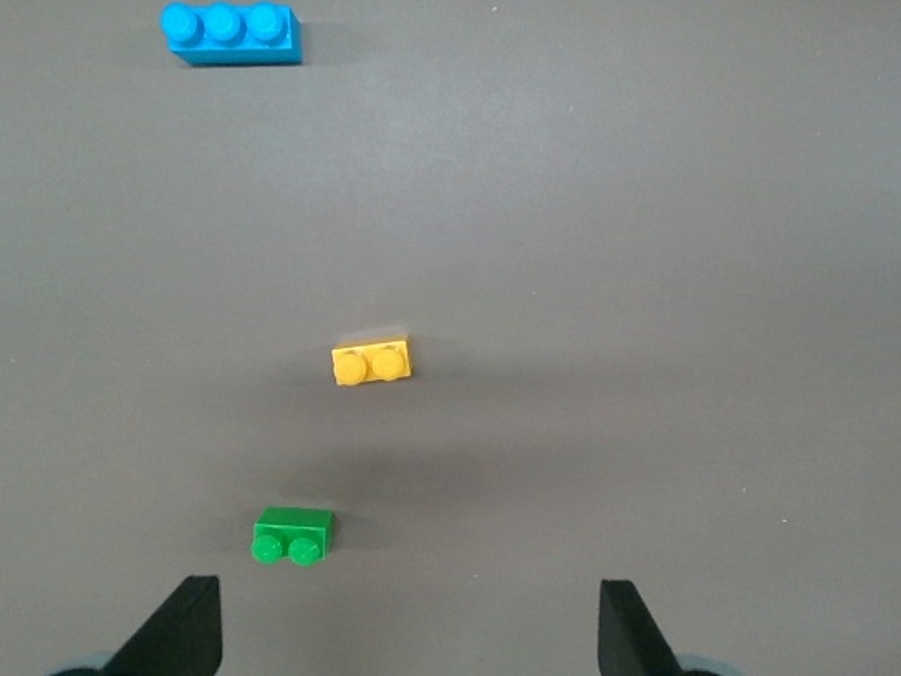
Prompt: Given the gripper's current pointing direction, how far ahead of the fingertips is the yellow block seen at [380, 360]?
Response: 36.8 cm

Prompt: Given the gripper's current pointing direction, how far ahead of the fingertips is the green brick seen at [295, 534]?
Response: 38.5 cm

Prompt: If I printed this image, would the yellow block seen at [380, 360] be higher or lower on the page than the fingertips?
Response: Higher

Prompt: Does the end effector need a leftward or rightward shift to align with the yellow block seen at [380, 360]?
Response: Left

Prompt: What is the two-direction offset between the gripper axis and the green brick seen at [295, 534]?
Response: Left by 12.9 cm, down by 13.3 cm

